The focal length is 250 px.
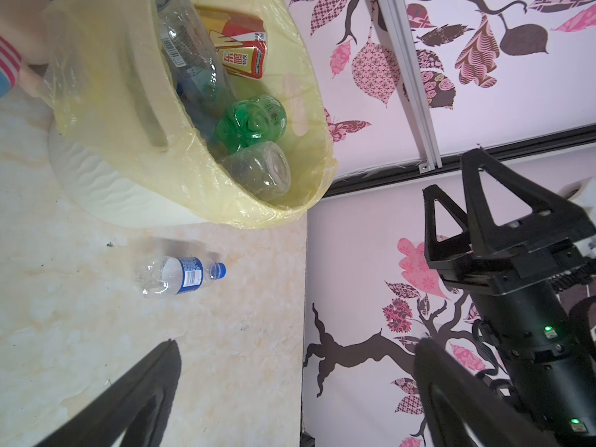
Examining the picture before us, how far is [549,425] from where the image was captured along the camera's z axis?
0.196 metres

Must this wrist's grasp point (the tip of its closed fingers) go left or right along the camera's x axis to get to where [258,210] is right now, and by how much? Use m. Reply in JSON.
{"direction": "left", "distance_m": 0.034}

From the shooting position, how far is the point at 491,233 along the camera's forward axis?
17.7cm

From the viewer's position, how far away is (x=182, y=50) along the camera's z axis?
23.6cm

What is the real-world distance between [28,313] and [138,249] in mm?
139

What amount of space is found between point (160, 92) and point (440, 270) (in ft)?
0.966

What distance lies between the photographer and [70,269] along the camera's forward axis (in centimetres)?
33.5

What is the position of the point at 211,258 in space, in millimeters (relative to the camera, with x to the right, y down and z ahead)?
(-183, 68, 527)

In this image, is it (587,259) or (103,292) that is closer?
(587,259)

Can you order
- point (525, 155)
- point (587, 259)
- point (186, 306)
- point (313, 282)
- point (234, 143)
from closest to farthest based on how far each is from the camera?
1. point (587, 259)
2. point (234, 143)
3. point (186, 306)
4. point (525, 155)
5. point (313, 282)

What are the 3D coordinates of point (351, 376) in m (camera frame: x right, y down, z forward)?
(0.156, 0.414, 0.747)

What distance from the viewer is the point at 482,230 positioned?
0.180 m

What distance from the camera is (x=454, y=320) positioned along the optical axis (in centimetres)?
64.7

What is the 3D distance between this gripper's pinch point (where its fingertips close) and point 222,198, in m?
0.141

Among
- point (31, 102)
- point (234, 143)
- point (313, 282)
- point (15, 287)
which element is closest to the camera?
point (234, 143)

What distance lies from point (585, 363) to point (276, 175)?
27.5cm

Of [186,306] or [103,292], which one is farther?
[186,306]

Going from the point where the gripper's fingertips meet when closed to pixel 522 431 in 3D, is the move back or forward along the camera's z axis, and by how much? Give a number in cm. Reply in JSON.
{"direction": "back", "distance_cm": 3.6}

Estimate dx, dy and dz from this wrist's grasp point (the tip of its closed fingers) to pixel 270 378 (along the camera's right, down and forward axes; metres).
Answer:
(-0.067, 0.313, 0.543)

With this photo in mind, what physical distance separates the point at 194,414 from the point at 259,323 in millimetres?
210

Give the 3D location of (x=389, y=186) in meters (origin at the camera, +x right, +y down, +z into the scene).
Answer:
(0.300, -0.116, 0.823)

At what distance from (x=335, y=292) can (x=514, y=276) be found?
67.5 cm

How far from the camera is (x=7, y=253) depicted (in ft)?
0.950

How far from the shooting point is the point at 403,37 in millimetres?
380

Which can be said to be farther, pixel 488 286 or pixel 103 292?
pixel 103 292

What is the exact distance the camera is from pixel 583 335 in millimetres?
195

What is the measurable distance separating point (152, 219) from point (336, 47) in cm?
41.5
